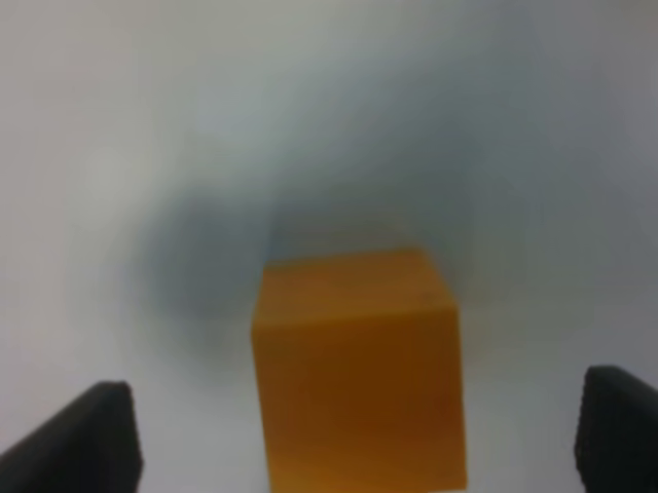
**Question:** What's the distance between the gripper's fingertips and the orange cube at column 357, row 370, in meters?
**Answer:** 0.007m in a straight line.

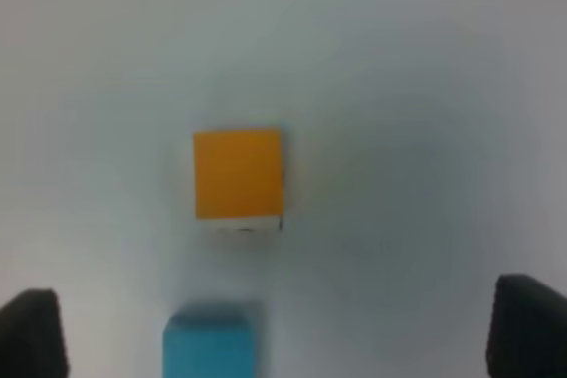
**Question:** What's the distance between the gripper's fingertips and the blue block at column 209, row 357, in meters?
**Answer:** 0.160m in a straight line.

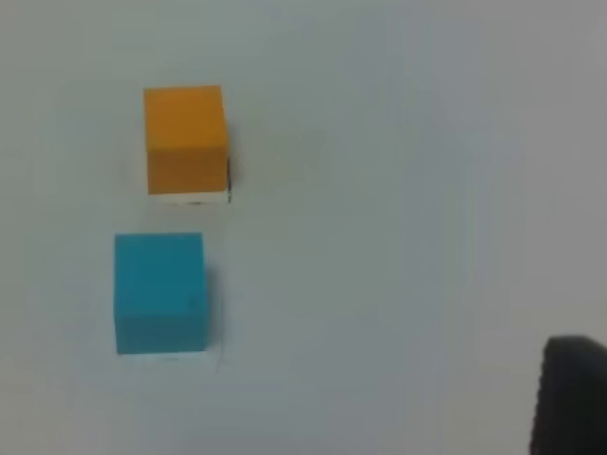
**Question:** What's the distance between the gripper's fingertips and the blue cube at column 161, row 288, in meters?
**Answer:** 0.246m in a straight line.

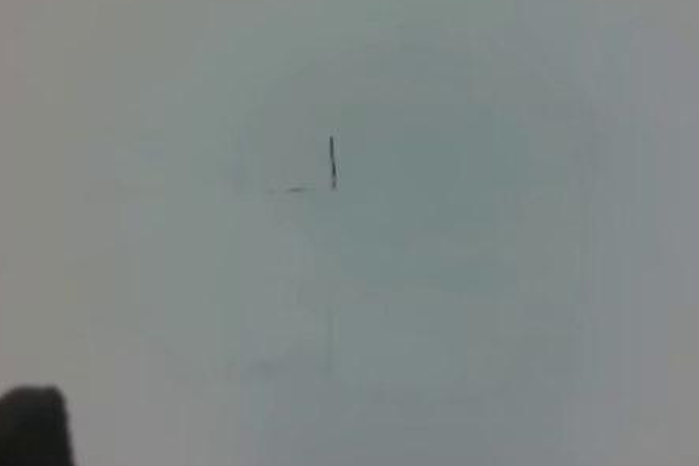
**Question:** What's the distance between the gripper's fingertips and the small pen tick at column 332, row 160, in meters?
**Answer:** 0.333m in a straight line.

